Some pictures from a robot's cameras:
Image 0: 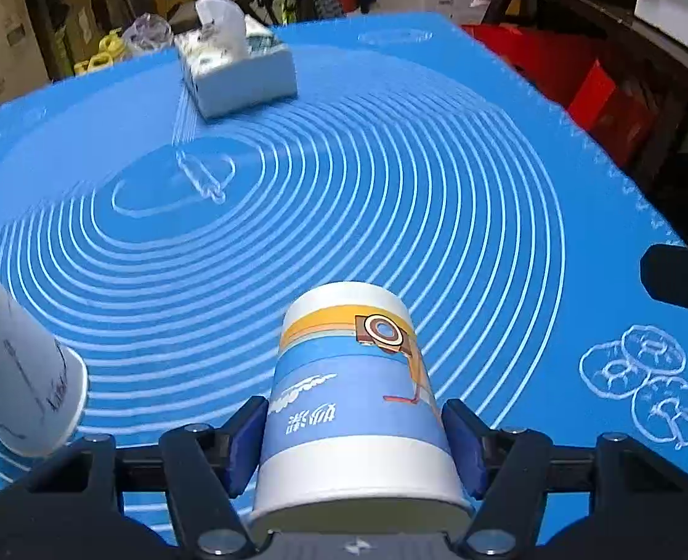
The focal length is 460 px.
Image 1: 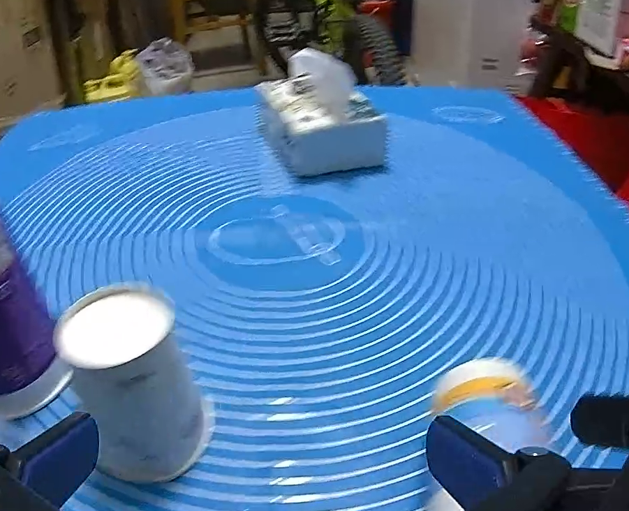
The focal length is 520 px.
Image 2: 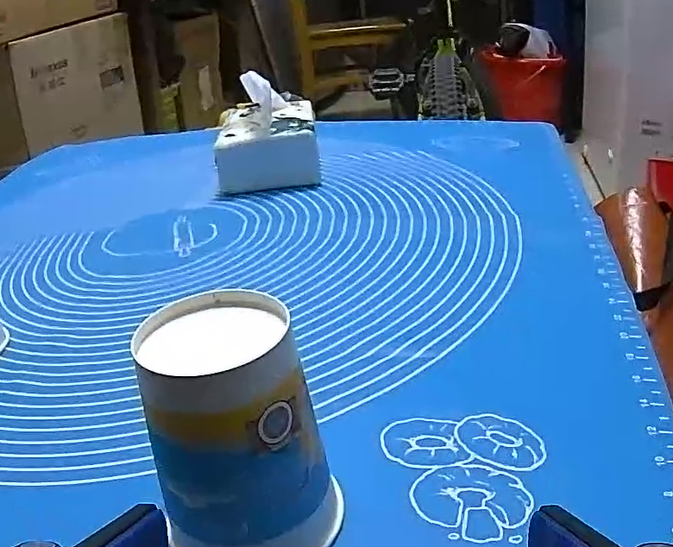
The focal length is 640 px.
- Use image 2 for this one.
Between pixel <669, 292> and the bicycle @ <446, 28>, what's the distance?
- Best guess: 791 mm.
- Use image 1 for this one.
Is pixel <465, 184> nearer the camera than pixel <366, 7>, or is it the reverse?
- The nearer one is pixel <465, 184>.
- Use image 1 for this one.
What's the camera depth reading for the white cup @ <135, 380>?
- Looks like 195 mm.
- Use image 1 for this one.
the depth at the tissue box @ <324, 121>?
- Looks like 442 mm.
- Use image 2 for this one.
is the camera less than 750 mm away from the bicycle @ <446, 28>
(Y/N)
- N
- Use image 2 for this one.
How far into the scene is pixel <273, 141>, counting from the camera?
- Depth: 547 mm.
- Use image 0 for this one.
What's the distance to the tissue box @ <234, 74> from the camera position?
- I'd estimate 357 mm.
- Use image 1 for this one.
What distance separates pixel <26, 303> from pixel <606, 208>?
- About 476 mm apart.
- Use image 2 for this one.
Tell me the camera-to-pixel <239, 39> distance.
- 2050 mm.
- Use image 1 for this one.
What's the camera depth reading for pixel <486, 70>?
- About 1477 mm from the camera.
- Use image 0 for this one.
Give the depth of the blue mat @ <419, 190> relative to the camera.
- 295 mm from the camera.
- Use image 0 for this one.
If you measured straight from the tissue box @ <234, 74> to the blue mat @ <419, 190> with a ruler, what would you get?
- Looks like 195 mm.
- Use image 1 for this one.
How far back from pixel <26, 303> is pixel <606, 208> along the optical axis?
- Something like 201 mm.
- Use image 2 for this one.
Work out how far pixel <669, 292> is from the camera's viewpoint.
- Roughly 641 mm.
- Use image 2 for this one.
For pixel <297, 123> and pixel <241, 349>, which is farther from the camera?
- My answer is pixel <297, 123>.
